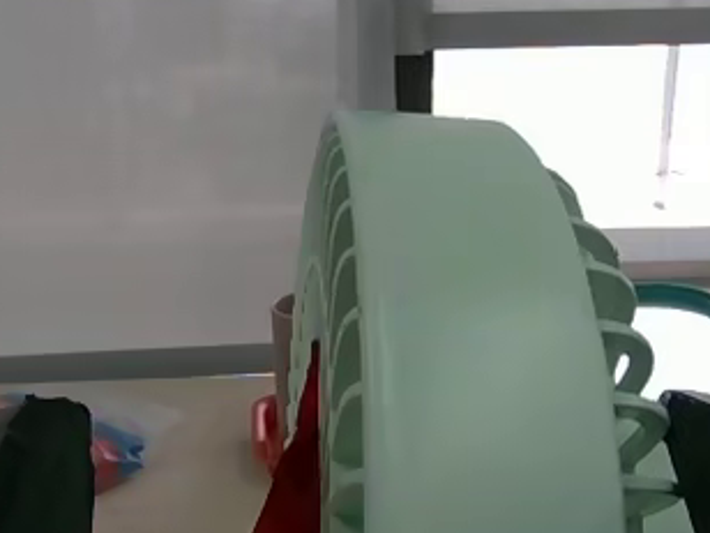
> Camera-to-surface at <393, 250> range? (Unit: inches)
3
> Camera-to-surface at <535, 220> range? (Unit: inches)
3
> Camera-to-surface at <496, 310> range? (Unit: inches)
3
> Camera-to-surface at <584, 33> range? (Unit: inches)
31
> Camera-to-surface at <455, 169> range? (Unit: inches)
4
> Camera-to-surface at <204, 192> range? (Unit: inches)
31
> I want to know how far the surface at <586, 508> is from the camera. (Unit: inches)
3
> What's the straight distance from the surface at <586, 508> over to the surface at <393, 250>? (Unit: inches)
1
